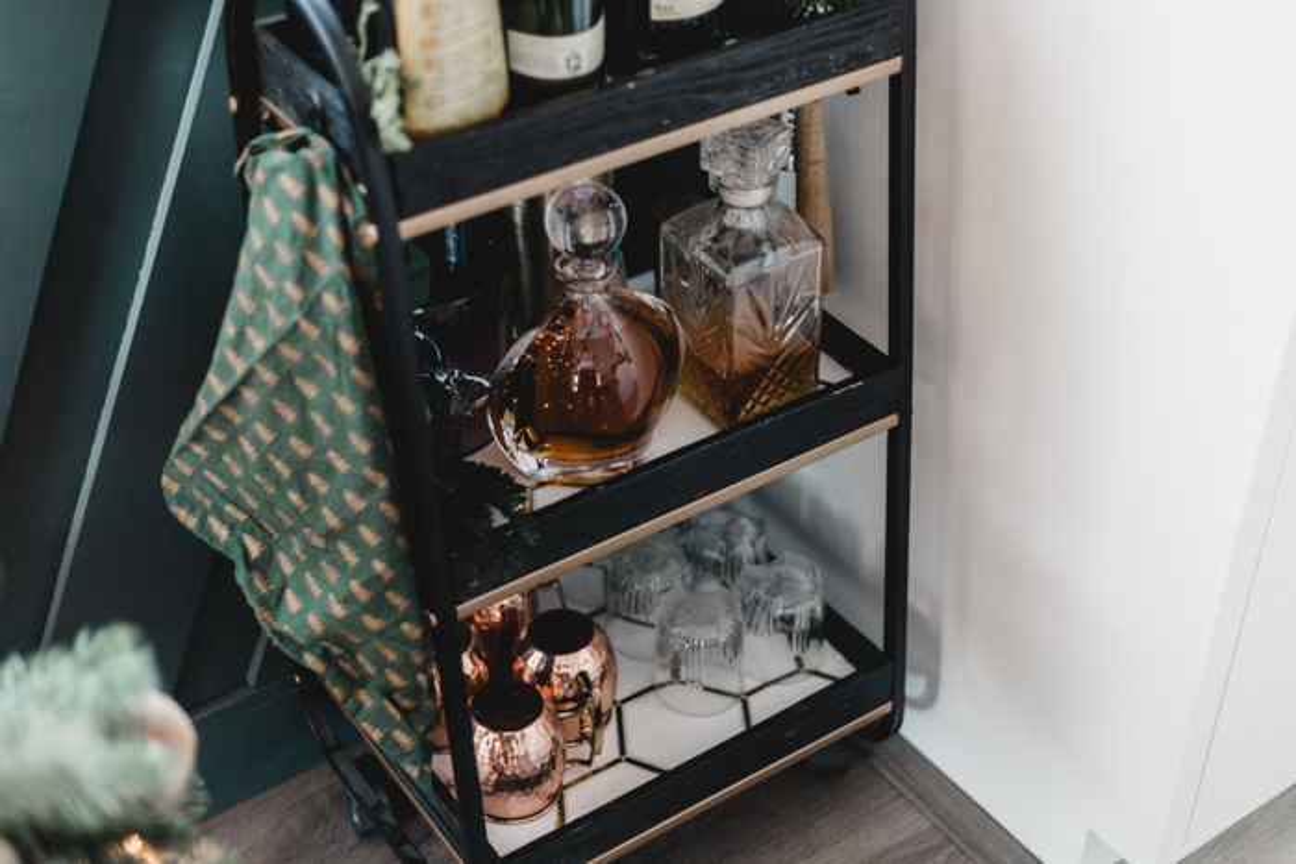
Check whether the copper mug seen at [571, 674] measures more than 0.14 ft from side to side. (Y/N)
Y
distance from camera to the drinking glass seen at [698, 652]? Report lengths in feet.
5
